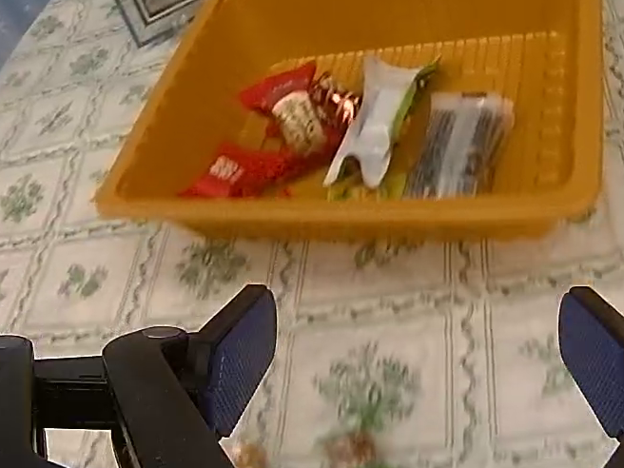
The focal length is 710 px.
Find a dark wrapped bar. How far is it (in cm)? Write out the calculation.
Location: (463, 144)
Endpoints: (424, 136), (494, 157)
Size in the image = sqrt((494 - 424)^2 + (157 - 136)^2) = 73 px
Real size ≈ 4.1 cm
Distance = focal length * real size / size in the image = 710 * 4.1 / 73 = 39.9 cm
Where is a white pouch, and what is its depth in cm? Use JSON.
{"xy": [375, 120], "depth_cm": 40.7}
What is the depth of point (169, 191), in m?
0.407
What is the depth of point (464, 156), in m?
0.370
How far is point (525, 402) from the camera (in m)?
0.289
